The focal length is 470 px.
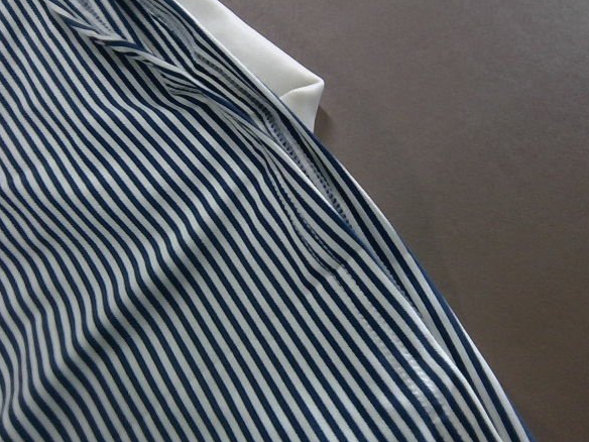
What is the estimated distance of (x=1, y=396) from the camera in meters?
0.221

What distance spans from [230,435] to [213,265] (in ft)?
0.240

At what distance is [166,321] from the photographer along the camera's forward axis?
0.707 feet

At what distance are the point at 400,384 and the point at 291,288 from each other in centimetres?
6.1

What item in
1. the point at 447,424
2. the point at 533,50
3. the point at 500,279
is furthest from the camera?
the point at 533,50

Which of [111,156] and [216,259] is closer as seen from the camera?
[216,259]

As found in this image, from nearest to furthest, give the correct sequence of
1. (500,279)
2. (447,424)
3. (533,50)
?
(447,424), (500,279), (533,50)

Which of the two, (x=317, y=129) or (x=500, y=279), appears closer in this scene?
(x=500, y=279)

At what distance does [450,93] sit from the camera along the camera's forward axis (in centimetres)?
23.1

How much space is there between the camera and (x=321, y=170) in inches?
8.57

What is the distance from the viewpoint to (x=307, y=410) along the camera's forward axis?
0.194 meters

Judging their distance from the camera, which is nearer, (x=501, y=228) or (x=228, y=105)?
(x=501, y=228)

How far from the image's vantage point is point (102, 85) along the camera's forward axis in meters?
0.253

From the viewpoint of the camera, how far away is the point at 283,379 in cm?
20.0

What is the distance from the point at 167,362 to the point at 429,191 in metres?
0.143

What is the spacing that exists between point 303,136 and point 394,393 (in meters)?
0.120

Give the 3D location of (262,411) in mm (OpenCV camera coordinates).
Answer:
(-13, 80, 197)

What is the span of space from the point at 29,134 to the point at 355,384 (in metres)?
0.213

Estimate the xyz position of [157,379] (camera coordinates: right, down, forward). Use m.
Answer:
(-0.061, 0.071, 0.209)

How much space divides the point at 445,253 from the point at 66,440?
0.189 meters

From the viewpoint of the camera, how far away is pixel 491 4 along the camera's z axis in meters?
0.242

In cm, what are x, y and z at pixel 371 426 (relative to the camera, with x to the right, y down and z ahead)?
(3.1, 8.2, 18.9)

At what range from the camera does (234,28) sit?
9.79 inches
